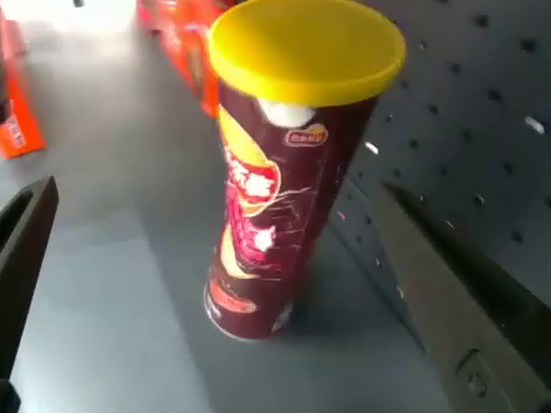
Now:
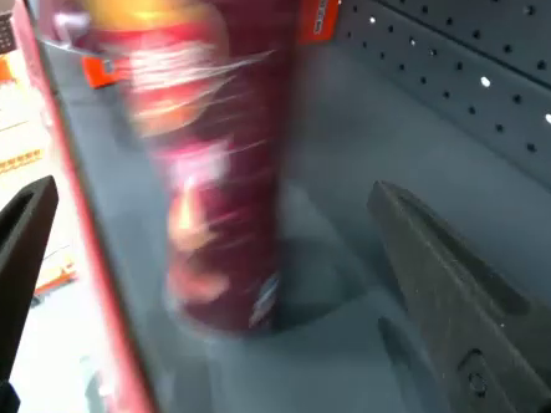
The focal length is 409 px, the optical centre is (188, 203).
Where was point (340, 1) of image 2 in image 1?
hidden
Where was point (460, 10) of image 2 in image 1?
hidden
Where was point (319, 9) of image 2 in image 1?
hidden
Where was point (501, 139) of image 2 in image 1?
[365, 254]
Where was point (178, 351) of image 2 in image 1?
out of view
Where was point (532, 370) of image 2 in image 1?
on the gripper
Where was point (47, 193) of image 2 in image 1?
on the gripper
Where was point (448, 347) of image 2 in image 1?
on the gripper
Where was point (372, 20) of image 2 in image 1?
hidden
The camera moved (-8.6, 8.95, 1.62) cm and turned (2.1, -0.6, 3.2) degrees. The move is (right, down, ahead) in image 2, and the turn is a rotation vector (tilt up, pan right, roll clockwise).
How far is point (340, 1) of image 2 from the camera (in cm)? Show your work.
Same point in image 1: hidden, so can't triangulate
Depth by eye ≈ 39.7 cm
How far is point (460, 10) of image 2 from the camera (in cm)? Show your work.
Same point in image 1: hidden, so can't triangulate
Depth by eye ≈ 29.6 cm
